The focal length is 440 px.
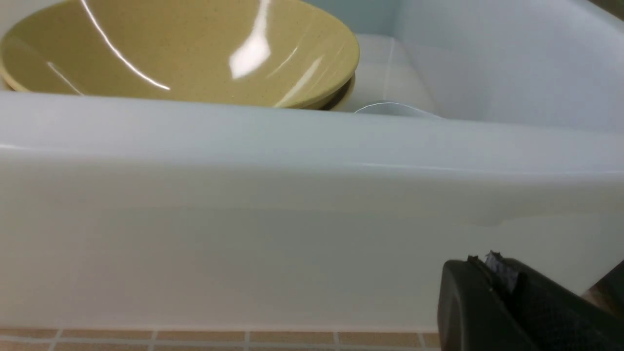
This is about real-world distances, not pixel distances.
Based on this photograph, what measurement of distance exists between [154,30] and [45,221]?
259 millimetres

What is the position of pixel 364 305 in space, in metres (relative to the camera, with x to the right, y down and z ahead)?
(0.026, 0.064, 0.225)

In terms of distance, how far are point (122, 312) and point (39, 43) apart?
0.204 meters

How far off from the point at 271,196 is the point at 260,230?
0.097 ft

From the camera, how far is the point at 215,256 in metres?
0.183

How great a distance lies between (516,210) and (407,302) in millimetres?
88

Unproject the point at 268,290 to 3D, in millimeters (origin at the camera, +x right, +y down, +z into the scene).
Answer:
(-22, 52, 208)

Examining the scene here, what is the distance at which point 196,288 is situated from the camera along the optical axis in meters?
0.203

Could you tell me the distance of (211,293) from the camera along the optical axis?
8.14 inches

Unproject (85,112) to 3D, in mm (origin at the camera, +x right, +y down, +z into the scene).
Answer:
(-72, -22, 140)

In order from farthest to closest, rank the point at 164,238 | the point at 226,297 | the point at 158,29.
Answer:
1. the point at 158,29
2. the point at 226,297
3. the point at 164,238

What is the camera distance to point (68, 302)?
0.205 m

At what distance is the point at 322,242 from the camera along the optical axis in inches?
7.07

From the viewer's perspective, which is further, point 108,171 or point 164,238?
point 164,238

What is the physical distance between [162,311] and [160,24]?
0.258 metres

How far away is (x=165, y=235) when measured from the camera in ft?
0.557

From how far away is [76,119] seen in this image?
138 millimetres

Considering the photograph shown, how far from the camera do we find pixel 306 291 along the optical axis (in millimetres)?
210

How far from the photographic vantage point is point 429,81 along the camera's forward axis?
0.502 metres

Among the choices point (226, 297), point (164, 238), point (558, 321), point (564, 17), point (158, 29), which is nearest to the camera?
point (558, 321)

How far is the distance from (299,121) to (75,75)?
0.251 m

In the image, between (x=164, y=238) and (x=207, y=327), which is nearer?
(x=164, y=238)
